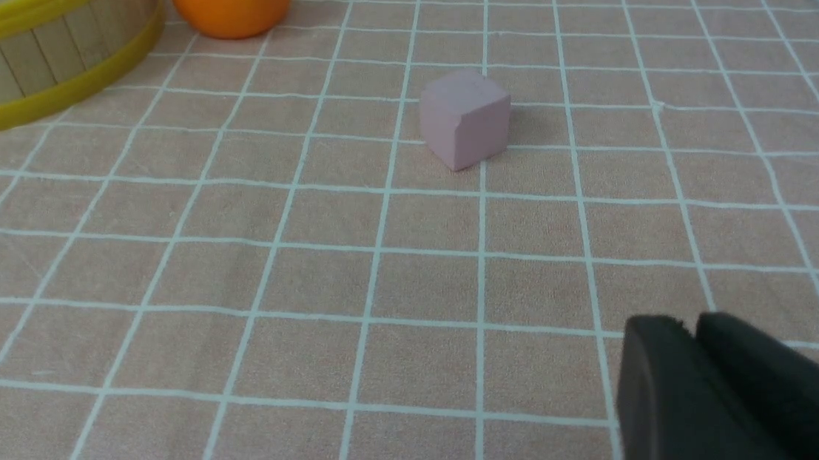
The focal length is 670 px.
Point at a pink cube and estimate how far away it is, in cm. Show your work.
Location: (464, 119)
Opposite edges: (423, 136), (510, 97)
Span in the image = √((510 − 423)² + (136 − 97)²) = 95 px
Real span ≈ 5.0 cm
Depth = focal length × real span / span in the image = 670 × 5.0 / 95 = 35.3 cm
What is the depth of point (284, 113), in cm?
39.2
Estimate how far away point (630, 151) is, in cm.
35.1
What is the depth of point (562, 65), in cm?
41.2
